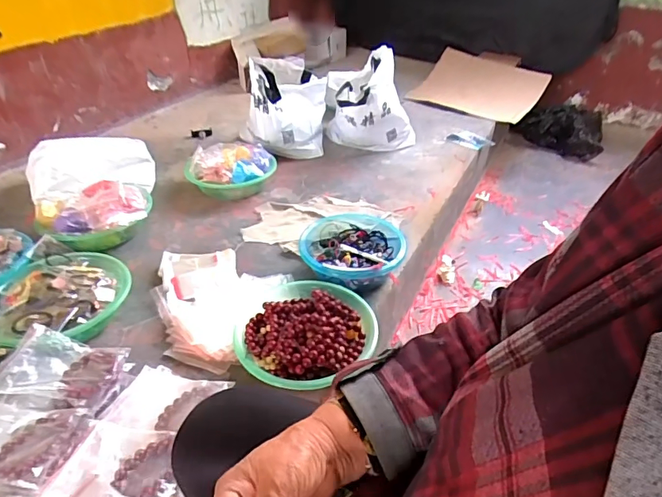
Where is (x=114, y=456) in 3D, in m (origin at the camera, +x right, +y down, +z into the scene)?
(-0.289, 0.279, 0.636)

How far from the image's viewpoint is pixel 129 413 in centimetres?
70.0

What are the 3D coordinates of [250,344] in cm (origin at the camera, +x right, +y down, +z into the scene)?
(-13.2, 15.9, 77.1)

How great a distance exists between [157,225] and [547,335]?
3.544ft

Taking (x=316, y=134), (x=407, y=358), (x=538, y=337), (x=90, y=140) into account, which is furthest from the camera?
(x=316, y=134)

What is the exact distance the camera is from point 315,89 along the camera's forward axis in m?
1.59

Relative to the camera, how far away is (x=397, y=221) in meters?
1.19

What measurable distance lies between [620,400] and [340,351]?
58.3cm

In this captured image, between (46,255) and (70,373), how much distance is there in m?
0.31

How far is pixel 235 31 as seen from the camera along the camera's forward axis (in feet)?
7.31

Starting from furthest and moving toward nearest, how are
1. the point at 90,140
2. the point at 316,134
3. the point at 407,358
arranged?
the point at 316,134
the point at 90,140
the point at 407,358

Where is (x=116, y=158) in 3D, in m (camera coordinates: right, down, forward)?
(-0.621, -0.263, 1.381)

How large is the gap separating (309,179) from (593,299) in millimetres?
1181

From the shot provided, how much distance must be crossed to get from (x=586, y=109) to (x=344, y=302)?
2.05 m

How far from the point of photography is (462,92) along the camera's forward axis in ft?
6.33

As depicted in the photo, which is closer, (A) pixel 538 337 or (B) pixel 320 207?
(A) pixel 538 337

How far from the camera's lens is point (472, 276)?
1.30m

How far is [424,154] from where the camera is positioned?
1.52m

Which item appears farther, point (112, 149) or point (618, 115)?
point (618, 115)

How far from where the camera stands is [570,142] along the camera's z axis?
1882mm

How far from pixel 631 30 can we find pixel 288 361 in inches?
87.41

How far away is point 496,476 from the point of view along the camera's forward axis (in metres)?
0.21

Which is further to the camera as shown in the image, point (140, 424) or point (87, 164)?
point (87, 164)
